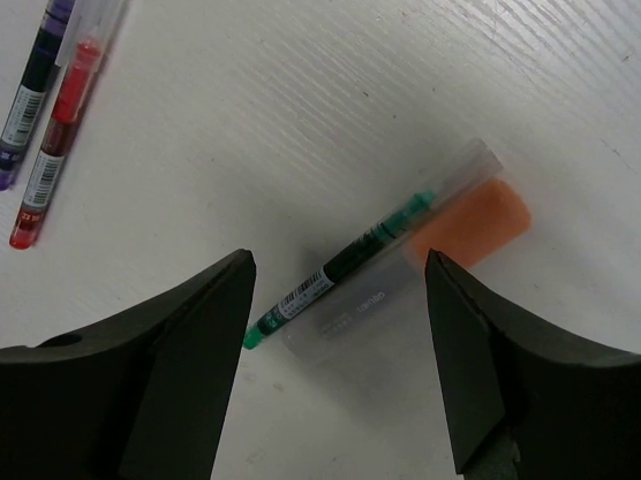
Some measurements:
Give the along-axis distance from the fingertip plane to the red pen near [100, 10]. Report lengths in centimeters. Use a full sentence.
Along the tool axis, the red pen near [100, 10] sits beyond the tool tip by 9.1cm.

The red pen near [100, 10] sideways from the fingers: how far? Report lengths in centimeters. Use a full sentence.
The left-right offset of the red pen near [100, 10] with respect to the end effector is 9.7cm to the left.

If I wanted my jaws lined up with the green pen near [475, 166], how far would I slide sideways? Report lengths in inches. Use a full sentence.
To line the gripper up with the green pen near [475, 166], it needs to move 2.0in to the right.

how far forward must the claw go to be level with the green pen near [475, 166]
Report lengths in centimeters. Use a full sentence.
The remaining forward travel before the fingers are even with the green pen near [475, 166] is 4.1cm.

